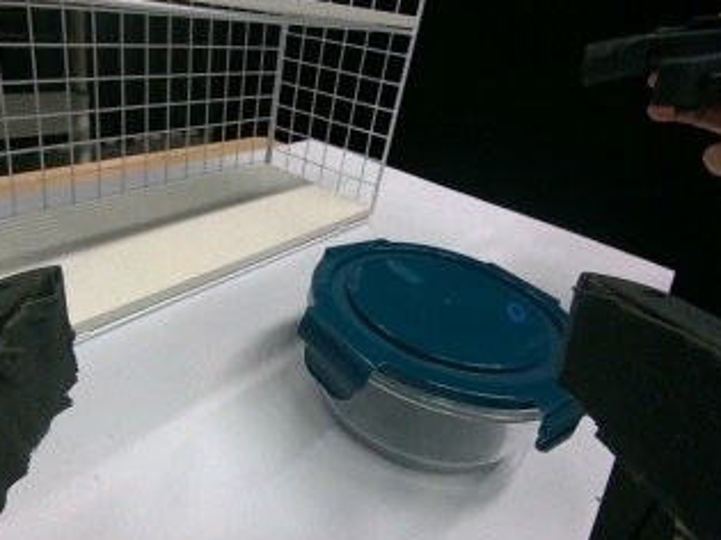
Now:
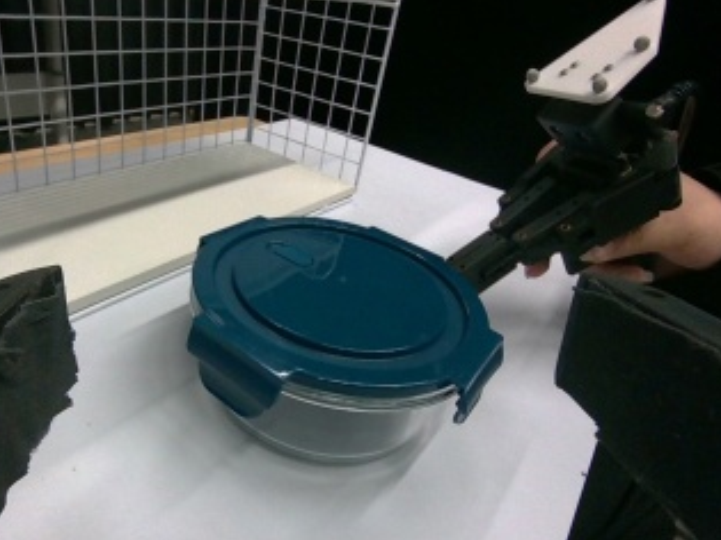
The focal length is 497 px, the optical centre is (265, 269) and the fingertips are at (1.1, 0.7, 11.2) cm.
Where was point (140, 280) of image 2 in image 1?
[161, 297]
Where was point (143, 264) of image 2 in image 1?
[164, 281]
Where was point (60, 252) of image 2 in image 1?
[85, 268]
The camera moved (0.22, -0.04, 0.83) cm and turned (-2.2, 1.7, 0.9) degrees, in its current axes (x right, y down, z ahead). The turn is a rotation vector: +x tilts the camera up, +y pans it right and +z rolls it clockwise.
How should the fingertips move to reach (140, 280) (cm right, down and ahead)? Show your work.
Match in image 1: (161, 297)
Lens distortion: small
Corrected for the turn = (161, 297) rotated by (2.2, -1.7, -0.9) degrees = (146, 280)
Parallax in x = 146 - 140 = 6 px, too small to triangulate
Depth by eye ≈ 32.9 cm
Right of the camera = (x - centre x) · depth / focal length = (140 - 265) · 32.9 / 497 = -8.3 cm
Down from the camera = (y - centre y) · depth / focal length = (280 - 269) · 32.9 / 497 = 0.7 cm
From the fingertips = (right, down, depth) - fingertips = (-8.3, 0.7, 32.9) - (1.1, 0.7, 11.2) = (-9.4, 0.0, 21.7) cm
If I closed now, would that point be between the fingertips? no
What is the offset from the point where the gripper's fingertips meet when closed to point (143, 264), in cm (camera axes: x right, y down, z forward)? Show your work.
Match in image 1: (164, 281)
Lens distortion: small
Corrected for the turn = (164, 281) rotated by (2.2, -1.7, -0.9) degrees = (149, 264)
Parallax in x = 149 - 143 = 6 px, too small to triangulate
Depth by eye ≈ 33.6 cm
Right of the camera = (x - centre x) · depth / focal length = (143 - 265) · 33.6 / 497 = -8.2 cm
Down from the camera = (y - centre y) · depth / focal length = (264 - 269) · 33.6 / 497 = -0.3 cm
From the fingertips = (right, down, depth) - fingertips = (-8.2, -0.3, 33.6) - (1.1, 0.7, 11.2) = (-9.3, -1.0, 22.4) cm
If I closed now, would that point be between the fingertips? no
